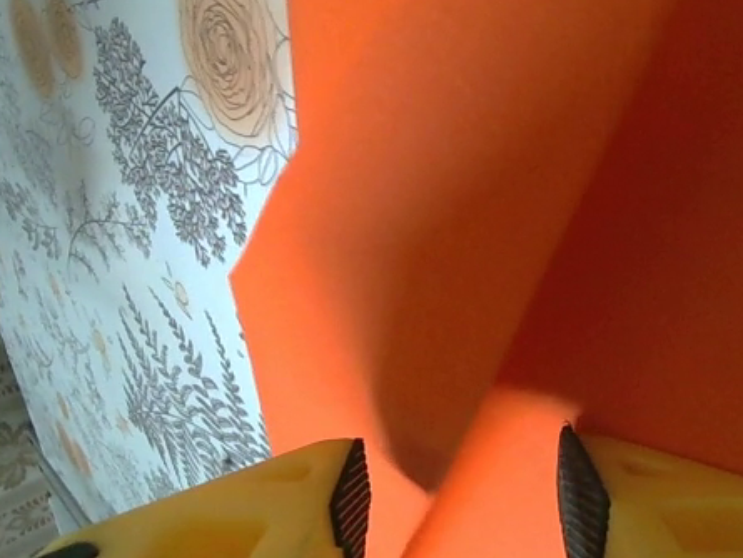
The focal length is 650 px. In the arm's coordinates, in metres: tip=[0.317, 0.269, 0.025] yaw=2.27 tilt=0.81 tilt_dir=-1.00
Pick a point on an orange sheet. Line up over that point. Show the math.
Orange sheet: at (695, 221)
Spot straight below the gripper: (518, 428)
Gap right in the picture ≈ 0.025 m
Gap up in the picture ≈ 0.040 m
Picture right, in the arm's axes = (cos(yaw), sin(yaw)) = (cos(2.27), sin(2.27)) = (-0.644, 0.765)
Picture up, in the arm's axes = (-sin(yaw), cos(yaw)) = (-0.765, -0.644)
Move = gap right · picture right + gap up · picture up = 0.025 · (-0.644, 0.765) + 0.040 · (-0.765, -0.644) = (-0.047, -0.007) m
Target = tip + move = (0.317, 0.269) + (-0.047, -0.007) = (0.270, 0.262) m
Length of the move = √((-0.047)² + (-0.007)²) = 0.048 m
Lined up to begin with (within 0.02 m)? 0.048 ≥ 0.02, so no
